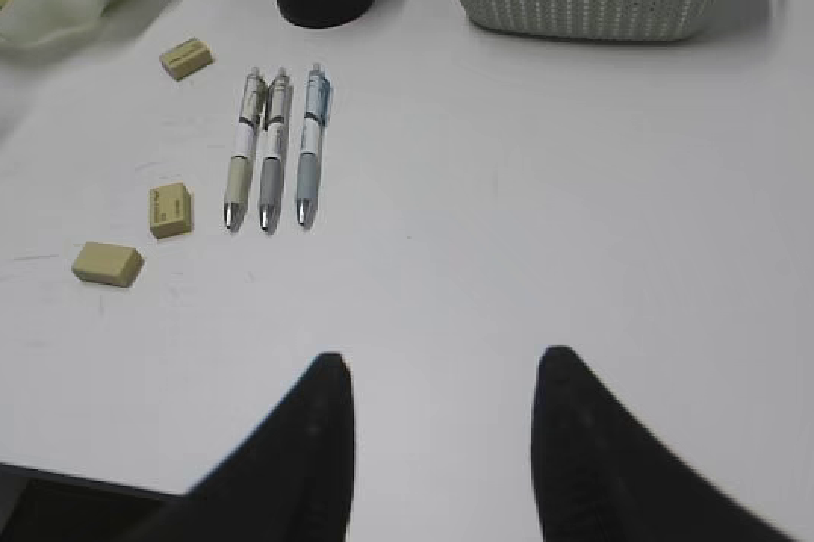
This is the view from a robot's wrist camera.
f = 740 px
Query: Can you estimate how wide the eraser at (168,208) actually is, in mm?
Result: ~23 mm
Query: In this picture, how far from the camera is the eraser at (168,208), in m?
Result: ~0.438 m
